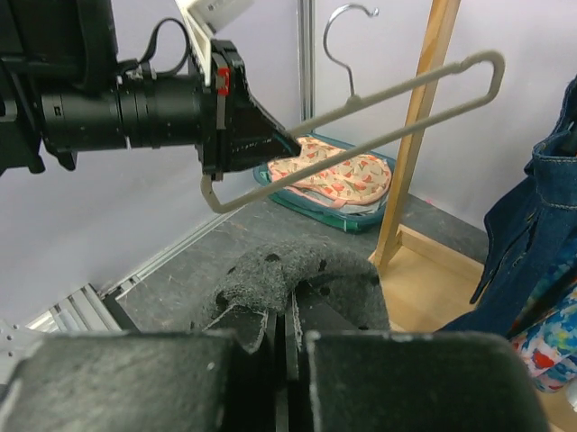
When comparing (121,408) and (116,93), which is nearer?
(121,408)

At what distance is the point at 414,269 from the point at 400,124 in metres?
0.350

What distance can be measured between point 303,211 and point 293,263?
2.532 ft

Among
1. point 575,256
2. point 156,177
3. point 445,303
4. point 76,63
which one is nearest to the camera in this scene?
point 76,63

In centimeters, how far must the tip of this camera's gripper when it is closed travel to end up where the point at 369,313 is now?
4.0

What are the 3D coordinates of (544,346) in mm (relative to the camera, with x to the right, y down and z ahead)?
(245, 123, 332)

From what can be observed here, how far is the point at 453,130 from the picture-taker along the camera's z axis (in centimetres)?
76.6

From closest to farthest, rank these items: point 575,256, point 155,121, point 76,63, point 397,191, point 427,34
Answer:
point 76,63, point 155,121, point 575,256, point 427,34, point 397,191

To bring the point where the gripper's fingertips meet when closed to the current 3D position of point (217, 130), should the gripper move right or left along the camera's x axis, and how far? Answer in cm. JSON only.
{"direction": "left", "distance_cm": 5.2}

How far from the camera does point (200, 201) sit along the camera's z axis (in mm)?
916

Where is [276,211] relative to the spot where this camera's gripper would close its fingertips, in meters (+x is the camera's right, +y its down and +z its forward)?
(-0.025, -0.035, 0.768)

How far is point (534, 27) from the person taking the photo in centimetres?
57.0

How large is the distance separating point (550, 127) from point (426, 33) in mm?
391

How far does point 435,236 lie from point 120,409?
2.883 feet

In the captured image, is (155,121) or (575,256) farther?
(575,256)

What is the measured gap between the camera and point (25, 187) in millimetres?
601

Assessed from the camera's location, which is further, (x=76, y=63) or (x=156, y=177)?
(x=156, y=177)

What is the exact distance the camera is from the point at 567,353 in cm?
31.6

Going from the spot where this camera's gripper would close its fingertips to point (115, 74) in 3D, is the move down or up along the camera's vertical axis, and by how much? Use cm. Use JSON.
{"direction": "up", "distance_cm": 11.9}

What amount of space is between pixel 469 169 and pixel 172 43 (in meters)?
0.678

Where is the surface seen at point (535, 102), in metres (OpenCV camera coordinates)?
(0.447, -0.206, 0.625)

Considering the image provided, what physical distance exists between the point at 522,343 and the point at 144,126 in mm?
411

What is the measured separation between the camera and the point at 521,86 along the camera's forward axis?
627 millimetres

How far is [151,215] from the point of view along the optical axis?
82.3 cm

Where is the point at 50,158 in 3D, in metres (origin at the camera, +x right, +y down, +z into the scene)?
(-0.412, -0.101, 0.606)

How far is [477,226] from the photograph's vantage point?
33.21 inches

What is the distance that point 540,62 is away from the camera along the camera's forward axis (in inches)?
23.17
